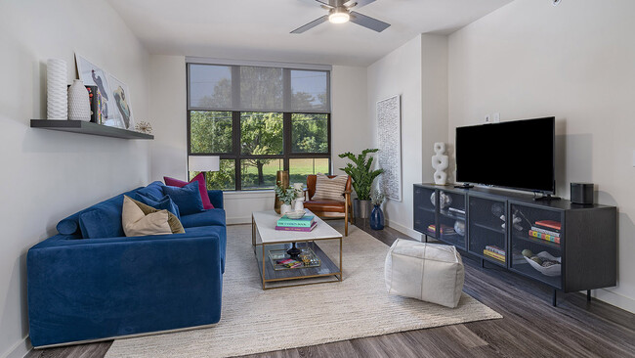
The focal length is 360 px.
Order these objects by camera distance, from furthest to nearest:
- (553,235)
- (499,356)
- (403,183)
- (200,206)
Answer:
(403,183) > (200,206) > (553,235) > (499,356)

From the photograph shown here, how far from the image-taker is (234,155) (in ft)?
19.1

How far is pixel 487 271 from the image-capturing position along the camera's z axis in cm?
344

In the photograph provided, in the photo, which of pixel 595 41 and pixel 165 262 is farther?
pixel 595 41

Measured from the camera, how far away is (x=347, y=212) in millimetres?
4891

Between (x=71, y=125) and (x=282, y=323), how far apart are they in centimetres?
183

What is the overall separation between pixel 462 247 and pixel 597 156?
1.39 metres

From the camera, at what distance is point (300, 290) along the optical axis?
297 cm

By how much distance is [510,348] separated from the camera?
2088 millimetres

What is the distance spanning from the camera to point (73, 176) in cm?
267

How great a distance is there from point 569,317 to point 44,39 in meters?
3.96

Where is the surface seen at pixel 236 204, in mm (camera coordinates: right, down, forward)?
(-1301, 418, 5793)

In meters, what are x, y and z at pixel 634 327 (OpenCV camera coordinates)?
(2.06, 0.96, 2.33)

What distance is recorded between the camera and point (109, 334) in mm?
2164

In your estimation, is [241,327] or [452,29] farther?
[452,29]

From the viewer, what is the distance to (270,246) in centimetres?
406

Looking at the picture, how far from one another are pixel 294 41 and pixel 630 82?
11.7 feet

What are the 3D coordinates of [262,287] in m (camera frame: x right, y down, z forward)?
(-0.47, 0.92, 3.05)

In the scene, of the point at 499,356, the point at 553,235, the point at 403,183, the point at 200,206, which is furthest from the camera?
the point at 403,183

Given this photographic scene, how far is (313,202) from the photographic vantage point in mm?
5098

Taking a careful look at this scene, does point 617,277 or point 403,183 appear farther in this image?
point 403,183

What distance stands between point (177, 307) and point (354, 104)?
4.81 metres

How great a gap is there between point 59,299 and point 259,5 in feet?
9.93
